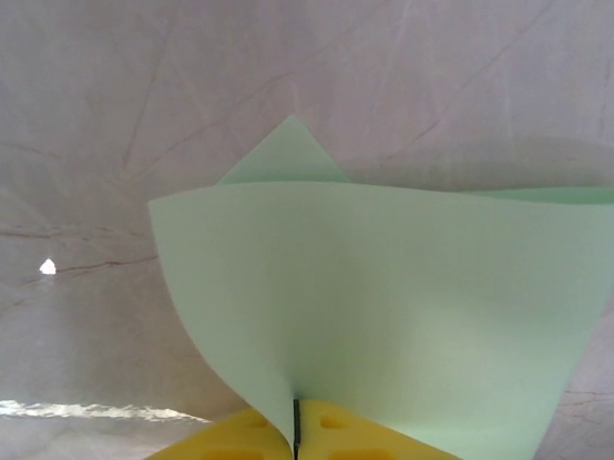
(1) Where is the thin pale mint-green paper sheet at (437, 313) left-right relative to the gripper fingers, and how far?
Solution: From here, 27 mm to the right.
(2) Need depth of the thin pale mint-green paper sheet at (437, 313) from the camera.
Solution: It's roughly 84 mm from the lens.
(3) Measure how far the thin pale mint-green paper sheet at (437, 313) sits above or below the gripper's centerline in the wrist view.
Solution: A correction of 26 mm up.
